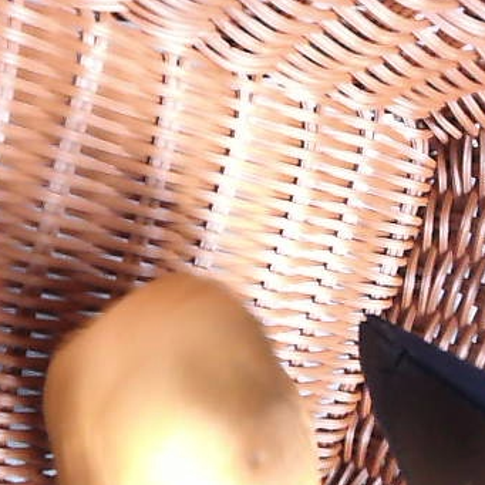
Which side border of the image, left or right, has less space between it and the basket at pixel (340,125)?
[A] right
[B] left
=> A
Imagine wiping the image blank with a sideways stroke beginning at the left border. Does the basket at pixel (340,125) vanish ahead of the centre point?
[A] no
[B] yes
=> A
